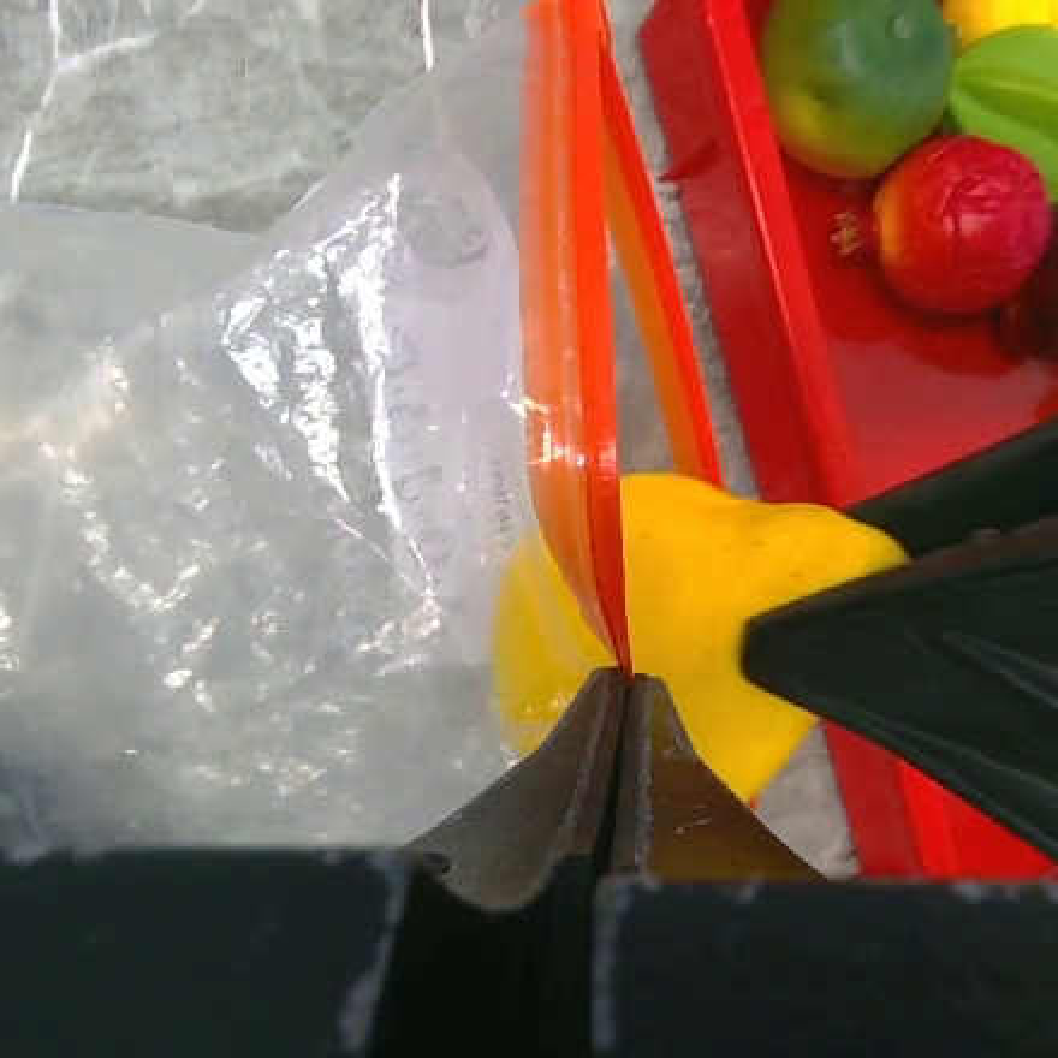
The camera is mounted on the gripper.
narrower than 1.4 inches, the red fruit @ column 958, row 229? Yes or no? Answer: No
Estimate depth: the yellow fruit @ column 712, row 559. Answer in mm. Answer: Approx. 177 millimeters
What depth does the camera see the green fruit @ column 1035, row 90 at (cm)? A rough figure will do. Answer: Approx. 36 centimeters
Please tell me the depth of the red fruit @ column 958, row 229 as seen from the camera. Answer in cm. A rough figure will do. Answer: Approx. 34 centimeters
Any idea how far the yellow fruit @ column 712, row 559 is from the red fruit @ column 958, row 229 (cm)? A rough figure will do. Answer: Approx. 23 centimeters
